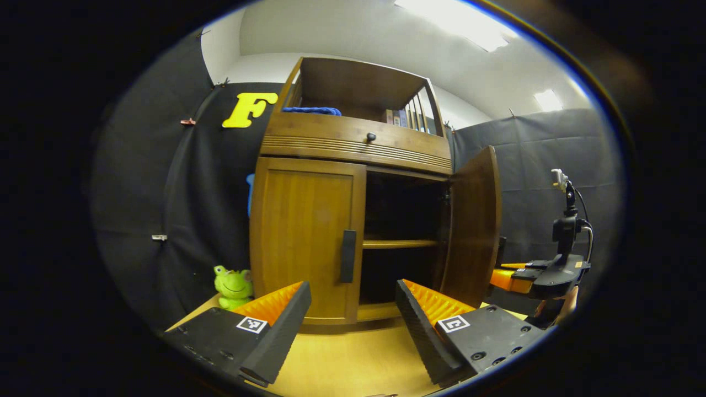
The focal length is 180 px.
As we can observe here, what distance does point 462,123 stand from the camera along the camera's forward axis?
1570 mm

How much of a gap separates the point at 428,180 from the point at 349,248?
0.33 meters

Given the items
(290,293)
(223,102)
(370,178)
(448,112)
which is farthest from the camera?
(448,112)

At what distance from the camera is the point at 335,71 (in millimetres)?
606

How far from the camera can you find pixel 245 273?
0.49m

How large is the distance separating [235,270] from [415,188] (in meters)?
0.99

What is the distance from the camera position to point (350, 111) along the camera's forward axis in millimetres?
864

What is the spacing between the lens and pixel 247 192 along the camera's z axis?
0.77 m

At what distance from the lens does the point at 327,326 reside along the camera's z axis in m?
0.47

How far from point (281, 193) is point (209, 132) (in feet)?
2.65

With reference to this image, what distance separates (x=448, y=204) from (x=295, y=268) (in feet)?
1.56

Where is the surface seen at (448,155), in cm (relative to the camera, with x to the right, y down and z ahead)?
(31.6, -16.4, 48.9)

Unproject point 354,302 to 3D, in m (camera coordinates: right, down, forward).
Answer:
(0.012, 0.320, 0.411)

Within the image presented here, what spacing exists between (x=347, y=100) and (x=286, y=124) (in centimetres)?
59.9

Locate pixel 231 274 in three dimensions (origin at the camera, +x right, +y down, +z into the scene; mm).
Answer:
(-406, 286, 455)

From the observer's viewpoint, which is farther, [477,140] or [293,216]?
[477,140]

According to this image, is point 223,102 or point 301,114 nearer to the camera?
point 301,114

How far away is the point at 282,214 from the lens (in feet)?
1.30

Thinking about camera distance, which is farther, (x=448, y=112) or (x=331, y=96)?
(x=448, y=112)

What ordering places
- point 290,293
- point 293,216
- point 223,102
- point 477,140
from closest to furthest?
1. point 290,293
2. point 293,216
3. point 223,102
4. point 477,140

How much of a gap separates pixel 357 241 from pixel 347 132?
12.65 inches

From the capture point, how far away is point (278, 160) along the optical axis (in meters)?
0.40

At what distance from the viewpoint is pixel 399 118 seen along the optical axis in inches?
30.04
